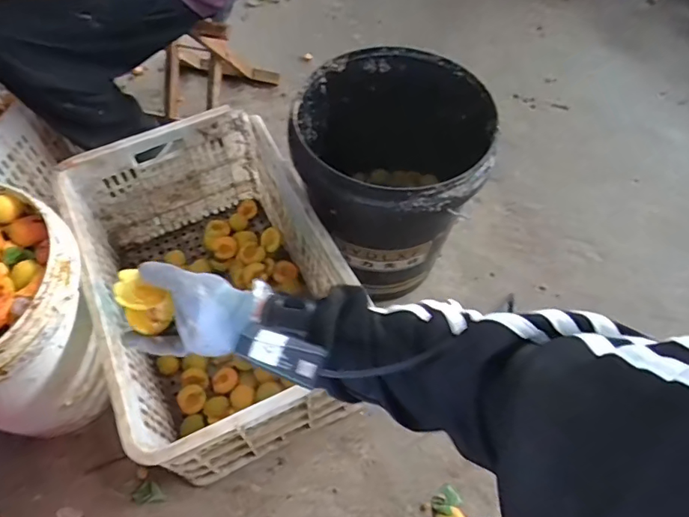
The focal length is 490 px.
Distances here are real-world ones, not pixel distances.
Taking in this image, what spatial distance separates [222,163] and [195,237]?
17.9cm

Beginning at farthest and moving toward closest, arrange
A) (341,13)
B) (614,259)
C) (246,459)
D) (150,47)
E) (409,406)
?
(341,13) → (614,259) → (150,47) → (246,459) → (409,406)

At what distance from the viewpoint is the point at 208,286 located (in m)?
0.444

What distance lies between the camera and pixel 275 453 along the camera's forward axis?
2.703ft

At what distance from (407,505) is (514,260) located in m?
0.552

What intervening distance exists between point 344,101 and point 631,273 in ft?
2.152

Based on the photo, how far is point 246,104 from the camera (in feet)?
4.208

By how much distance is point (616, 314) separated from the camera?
1.028 meters

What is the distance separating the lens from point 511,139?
1.197 meters

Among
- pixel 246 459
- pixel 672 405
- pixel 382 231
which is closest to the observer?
pixel 672 405

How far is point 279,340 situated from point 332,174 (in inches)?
14.17

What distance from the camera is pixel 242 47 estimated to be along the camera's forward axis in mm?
1471

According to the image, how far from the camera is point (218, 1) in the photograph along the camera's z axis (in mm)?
948

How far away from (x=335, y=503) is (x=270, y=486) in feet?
0.357

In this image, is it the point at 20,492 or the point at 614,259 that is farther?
the point at 614,259

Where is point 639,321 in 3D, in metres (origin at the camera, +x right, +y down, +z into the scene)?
(0.562, 0.119, 0.993)

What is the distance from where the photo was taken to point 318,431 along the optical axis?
839 mm

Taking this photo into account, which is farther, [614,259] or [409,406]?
[614,259]

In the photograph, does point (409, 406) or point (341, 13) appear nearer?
point (409, 406)

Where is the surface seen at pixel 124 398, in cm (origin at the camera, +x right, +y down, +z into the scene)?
(-27.9, 17.7, 60.4)

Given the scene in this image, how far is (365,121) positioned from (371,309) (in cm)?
62.9

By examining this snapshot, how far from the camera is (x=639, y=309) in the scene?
986 millimetres

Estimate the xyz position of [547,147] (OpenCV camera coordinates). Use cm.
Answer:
(47.5, -26.1, 120.8)
